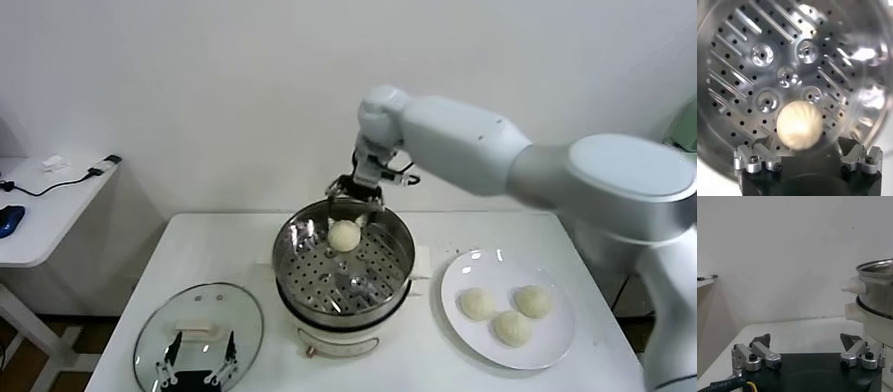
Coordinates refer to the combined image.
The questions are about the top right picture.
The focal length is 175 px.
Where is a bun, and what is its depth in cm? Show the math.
Location: (797, 125)
Edges: (799, 100), (799, 149)
Span in pixels = 149 − 100 = 49 px
Real span ≈ 7.9 cm
Distance from the camera = focal length × real span / span in pixels = 175 × 7.9 / 49 = 28.2 cm
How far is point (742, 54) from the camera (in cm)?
26.9
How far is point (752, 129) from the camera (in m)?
0.288
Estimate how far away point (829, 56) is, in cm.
30.3
